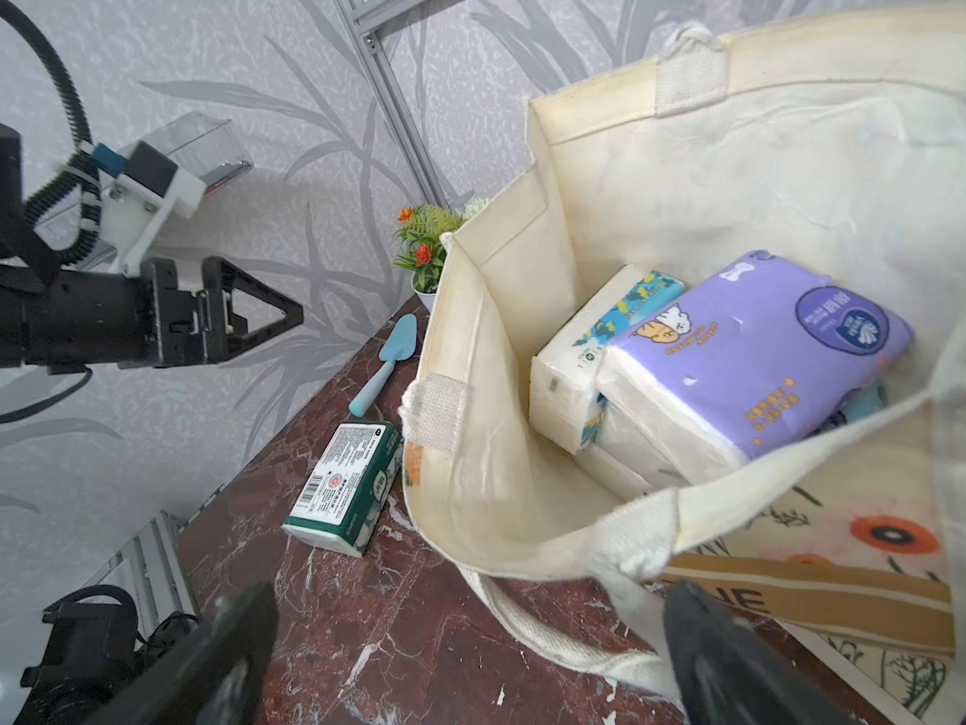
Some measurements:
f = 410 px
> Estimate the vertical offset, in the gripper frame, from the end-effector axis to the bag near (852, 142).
Up 9.0 cm
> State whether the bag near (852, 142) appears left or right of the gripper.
Right
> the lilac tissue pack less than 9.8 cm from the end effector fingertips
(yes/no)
No
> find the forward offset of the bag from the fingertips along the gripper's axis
19.3 cm
